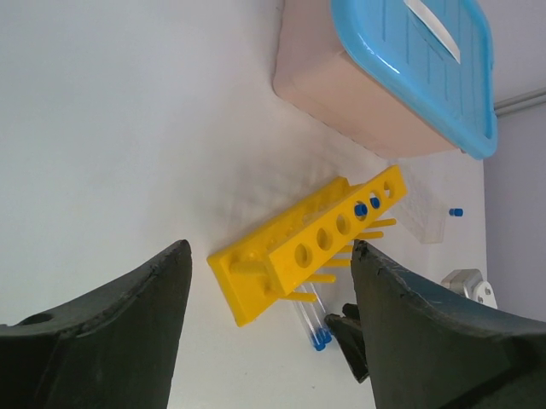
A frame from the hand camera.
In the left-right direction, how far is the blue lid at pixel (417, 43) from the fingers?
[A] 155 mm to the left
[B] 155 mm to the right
B
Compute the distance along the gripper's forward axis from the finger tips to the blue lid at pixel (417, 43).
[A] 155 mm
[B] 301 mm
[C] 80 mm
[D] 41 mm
B
